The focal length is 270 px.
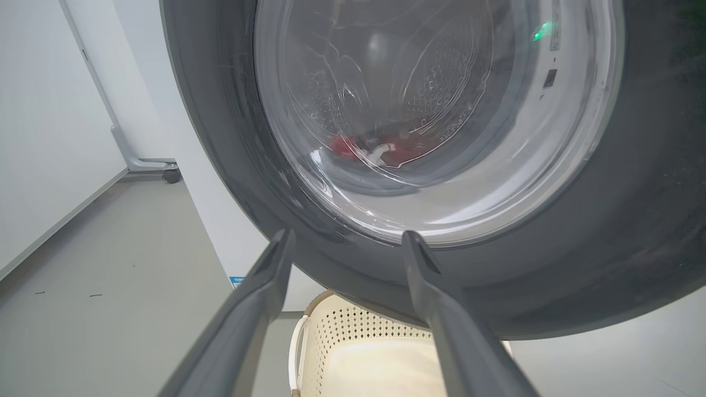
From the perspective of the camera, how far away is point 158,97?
290 millimetres

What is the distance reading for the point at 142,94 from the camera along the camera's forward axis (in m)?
0.851

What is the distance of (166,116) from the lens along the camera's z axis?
0.995ft
